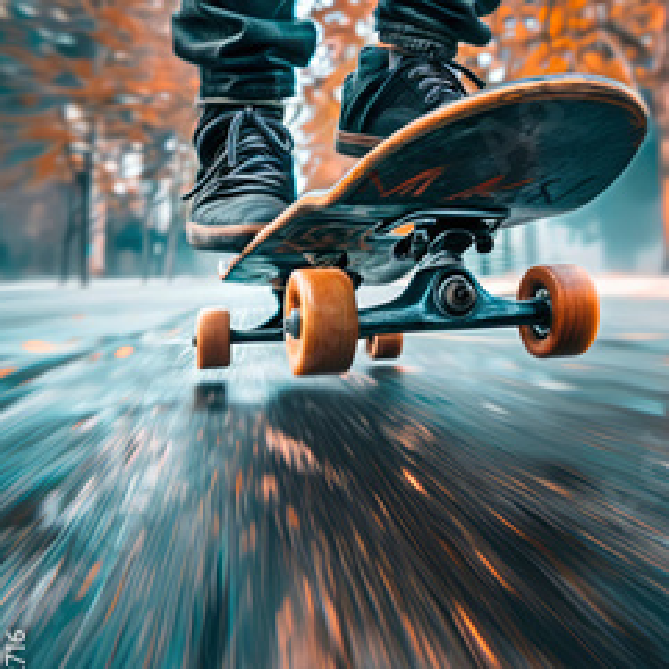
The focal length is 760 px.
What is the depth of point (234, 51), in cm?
80.4
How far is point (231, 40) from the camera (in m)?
0.80
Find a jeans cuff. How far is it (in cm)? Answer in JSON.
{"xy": [245, 90], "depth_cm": 82.0}
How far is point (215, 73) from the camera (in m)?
0.82
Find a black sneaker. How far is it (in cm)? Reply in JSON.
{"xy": [395, 95], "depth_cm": 78.9}
